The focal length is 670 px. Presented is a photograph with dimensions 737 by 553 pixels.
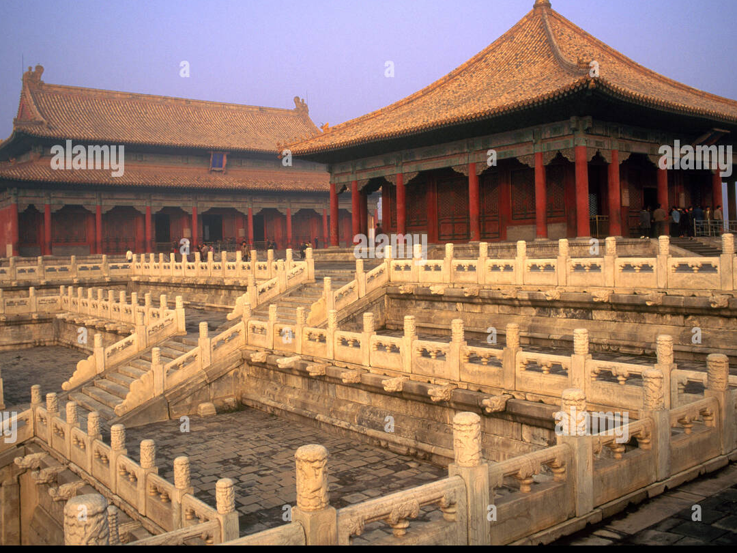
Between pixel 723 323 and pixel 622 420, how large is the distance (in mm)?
4613

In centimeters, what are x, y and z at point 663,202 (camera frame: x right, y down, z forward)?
(896, -225, 2005)

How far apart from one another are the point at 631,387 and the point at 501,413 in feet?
6.42

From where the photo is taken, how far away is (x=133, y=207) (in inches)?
1472

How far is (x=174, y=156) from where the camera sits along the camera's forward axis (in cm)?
3989

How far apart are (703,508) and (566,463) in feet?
4.31

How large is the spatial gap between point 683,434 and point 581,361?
5.26 feet

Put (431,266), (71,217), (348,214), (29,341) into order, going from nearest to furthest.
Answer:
(431,266) → (29,341) → (71,217) → (348,214)

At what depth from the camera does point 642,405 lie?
7.29 metres

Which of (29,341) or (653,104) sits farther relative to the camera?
(29,341)

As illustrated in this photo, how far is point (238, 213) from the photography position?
133 ft

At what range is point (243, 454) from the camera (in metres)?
11.1

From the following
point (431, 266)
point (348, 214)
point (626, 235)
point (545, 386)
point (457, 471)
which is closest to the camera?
point (457, 471)

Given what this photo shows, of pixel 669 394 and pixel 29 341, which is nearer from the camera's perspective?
pixel 669 394

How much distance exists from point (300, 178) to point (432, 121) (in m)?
23.0

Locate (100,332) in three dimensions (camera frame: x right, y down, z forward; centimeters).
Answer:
(-827, 172, 2096)

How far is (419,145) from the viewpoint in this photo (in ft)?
75.0

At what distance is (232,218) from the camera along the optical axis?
40681 millimetres

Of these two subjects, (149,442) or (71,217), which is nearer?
(149,442)

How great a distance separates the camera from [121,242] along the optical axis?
123 feet

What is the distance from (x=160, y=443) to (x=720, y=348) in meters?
9.56

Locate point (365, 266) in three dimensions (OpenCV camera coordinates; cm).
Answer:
(-9, -30, 2048)

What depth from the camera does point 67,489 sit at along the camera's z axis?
9.39 m
